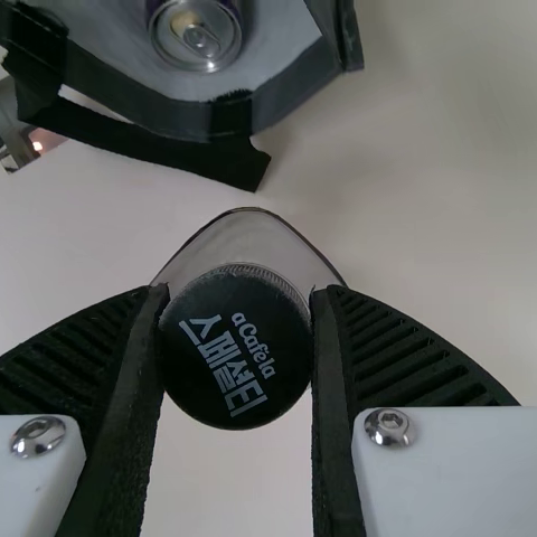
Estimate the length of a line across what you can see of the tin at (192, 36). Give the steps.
Real size: about 5.4 cm
Opposite edges: (150, 36), (242, 36)
Apparent size = 242 - 150 = 92 px
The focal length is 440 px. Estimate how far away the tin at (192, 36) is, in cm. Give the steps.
Distance = focal length * real size / apparent size = 440 * 5.4 / 92 = 25.8 cm
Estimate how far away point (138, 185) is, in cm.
31.4
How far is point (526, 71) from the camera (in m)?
0.32
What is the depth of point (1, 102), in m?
0.32
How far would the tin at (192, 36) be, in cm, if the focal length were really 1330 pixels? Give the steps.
Distance = focal length * real size / apparent size = 1330 * 5.4 / 92 = 78.1 cm
